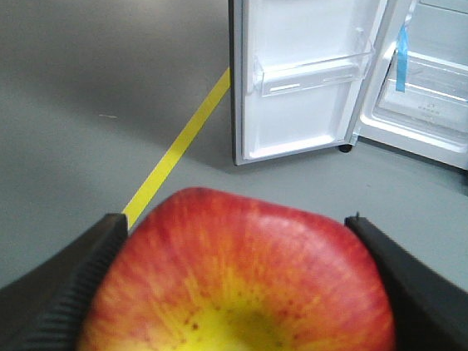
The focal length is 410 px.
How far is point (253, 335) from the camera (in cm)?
8.4
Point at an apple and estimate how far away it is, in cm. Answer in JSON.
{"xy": [223, 274], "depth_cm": 8.5}
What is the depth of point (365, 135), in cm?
140.3
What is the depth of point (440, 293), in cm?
8.1
